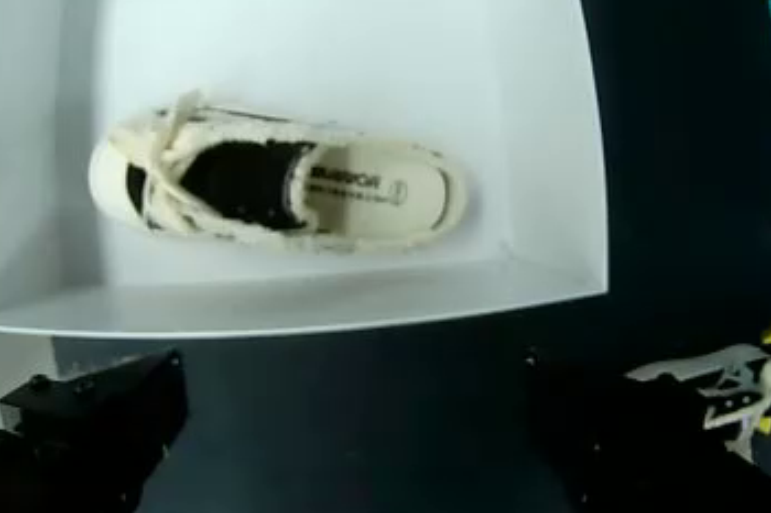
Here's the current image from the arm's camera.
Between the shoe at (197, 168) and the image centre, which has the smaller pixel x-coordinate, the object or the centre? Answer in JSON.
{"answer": "the object"}
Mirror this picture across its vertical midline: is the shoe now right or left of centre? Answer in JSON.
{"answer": "right"}
